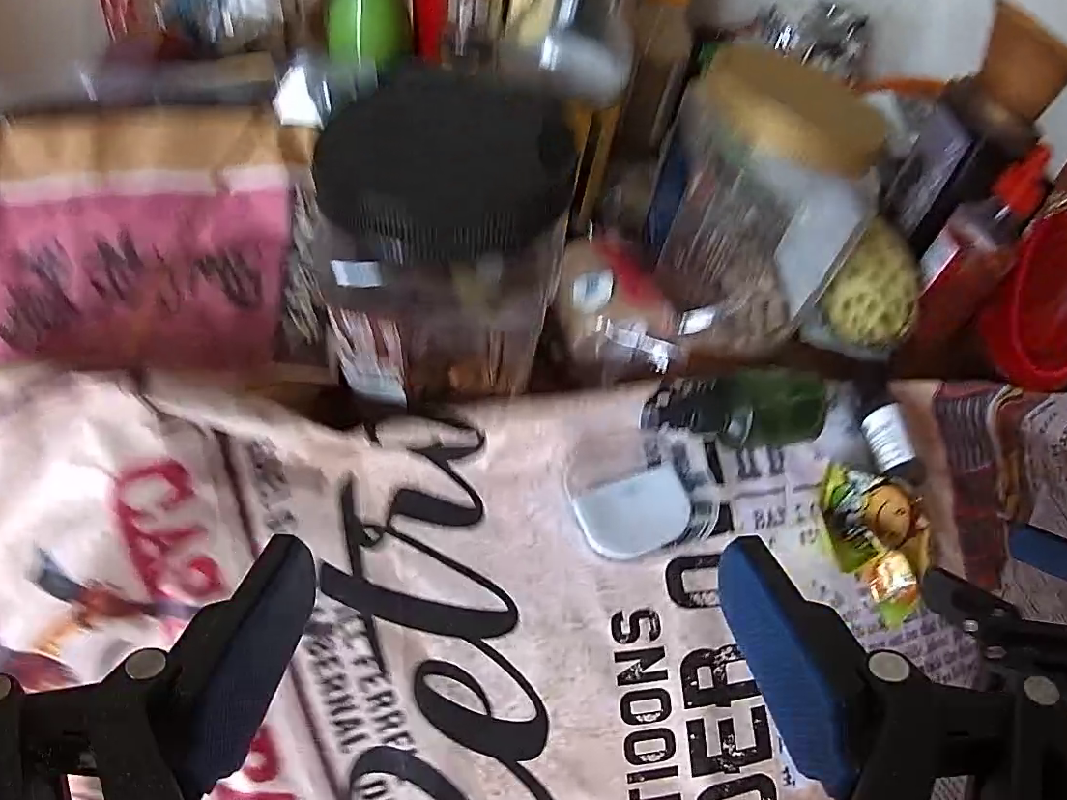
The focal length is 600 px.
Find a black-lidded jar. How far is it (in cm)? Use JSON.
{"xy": [446, 176], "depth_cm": 17.2}
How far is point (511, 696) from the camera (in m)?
0.223
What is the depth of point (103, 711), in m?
0.070
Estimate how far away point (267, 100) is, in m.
0.259
